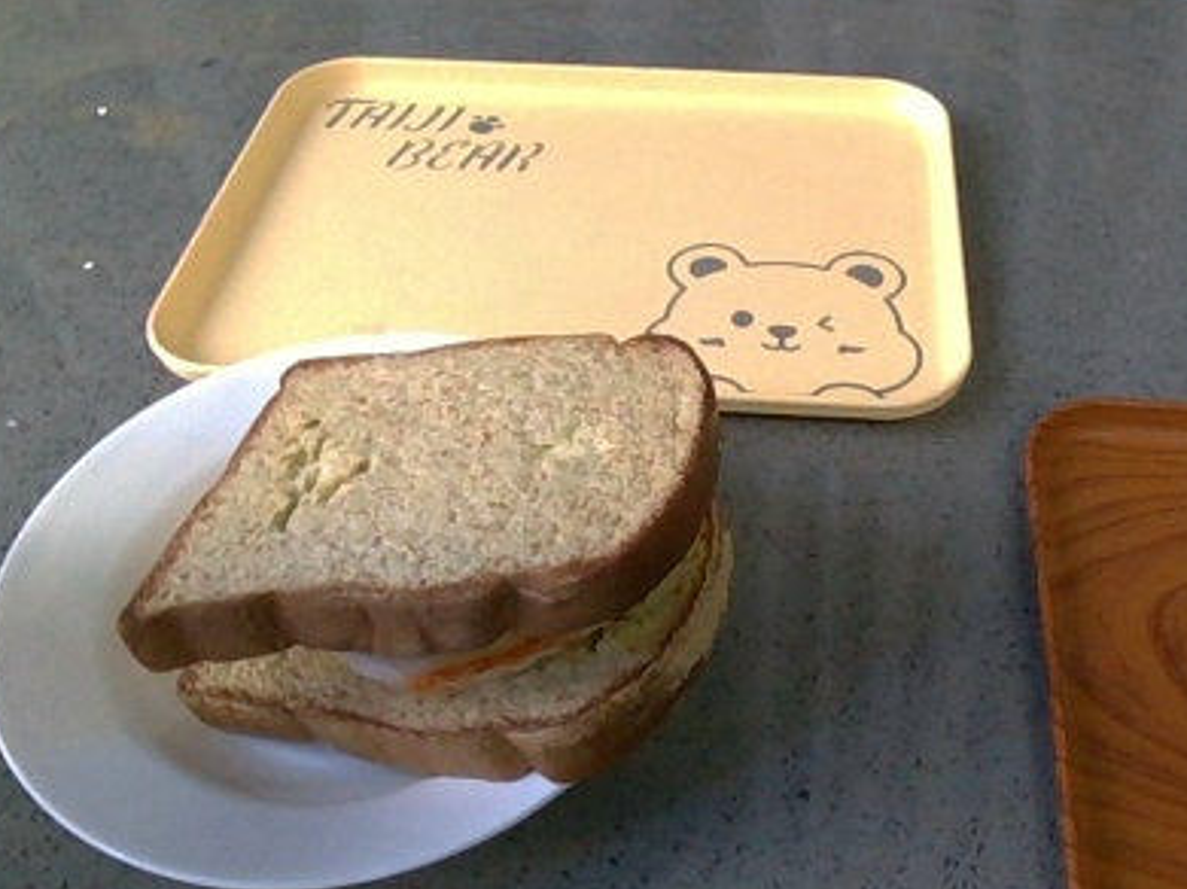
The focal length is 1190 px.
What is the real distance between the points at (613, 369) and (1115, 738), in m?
0.183
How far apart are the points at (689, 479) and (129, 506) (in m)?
0.186
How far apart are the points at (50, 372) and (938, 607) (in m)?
0.345
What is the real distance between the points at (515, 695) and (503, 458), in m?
0.062
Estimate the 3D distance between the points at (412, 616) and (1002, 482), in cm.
22.2
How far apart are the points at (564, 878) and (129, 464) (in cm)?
21.5
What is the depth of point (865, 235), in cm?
52.2
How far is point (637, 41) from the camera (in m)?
0.620
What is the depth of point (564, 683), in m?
0.304
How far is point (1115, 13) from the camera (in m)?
0.639
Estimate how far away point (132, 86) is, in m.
0.583
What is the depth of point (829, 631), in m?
0.378
